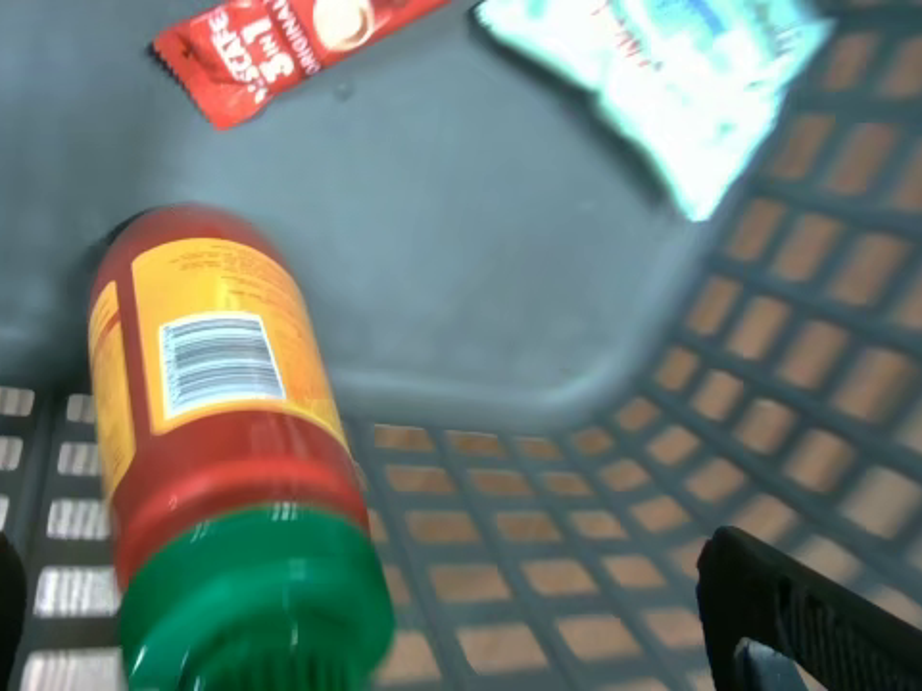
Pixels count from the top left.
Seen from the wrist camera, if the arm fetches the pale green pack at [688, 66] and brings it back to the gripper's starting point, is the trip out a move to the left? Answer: no
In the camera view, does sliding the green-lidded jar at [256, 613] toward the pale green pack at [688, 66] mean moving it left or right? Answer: right
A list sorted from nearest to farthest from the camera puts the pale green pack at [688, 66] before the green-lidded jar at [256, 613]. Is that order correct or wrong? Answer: wrong
